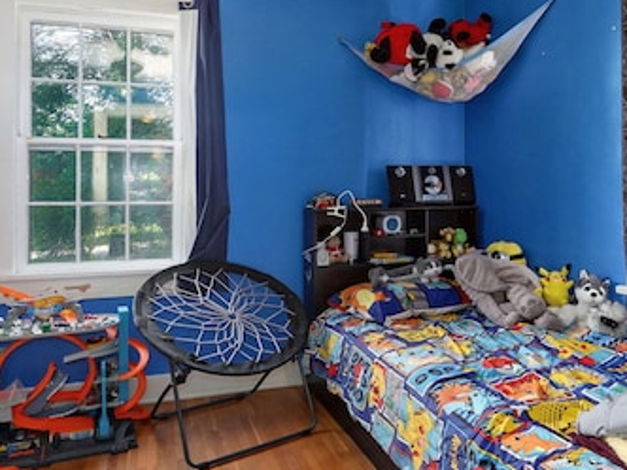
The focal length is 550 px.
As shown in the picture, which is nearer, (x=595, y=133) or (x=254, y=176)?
(x=595, y=133)

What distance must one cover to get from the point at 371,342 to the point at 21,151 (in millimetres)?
2128

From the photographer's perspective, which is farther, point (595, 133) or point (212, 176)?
point (212, 176)

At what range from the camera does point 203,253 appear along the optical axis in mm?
3211

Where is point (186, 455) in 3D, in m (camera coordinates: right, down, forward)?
(-0.55, 0.95, 2.51)

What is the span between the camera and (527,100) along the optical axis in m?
3.11

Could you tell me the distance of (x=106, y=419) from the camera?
8.90 feet

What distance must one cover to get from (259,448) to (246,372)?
355mm

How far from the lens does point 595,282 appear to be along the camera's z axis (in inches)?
104

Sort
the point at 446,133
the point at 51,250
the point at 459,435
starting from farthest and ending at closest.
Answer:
the point at 446,133 > the point at 51,250 > the point at 459,435

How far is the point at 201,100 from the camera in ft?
10.3

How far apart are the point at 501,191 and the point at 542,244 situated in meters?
0.48

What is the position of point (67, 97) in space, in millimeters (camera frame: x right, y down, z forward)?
(-1399, -793, 3085)

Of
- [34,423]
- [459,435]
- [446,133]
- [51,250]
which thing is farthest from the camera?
[446,133]

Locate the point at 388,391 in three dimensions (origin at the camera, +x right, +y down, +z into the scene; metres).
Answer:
(0.30, 0.61, 2.25)

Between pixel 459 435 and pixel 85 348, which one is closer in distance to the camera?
pixel 459 435

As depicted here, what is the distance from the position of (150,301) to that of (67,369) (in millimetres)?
726

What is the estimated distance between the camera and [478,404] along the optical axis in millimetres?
1830

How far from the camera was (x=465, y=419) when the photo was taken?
5.86 ft

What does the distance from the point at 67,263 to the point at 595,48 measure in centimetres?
305

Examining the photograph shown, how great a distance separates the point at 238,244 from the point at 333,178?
0.73 m

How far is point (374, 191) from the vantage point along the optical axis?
3596 millimetres

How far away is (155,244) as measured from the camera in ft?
11.0
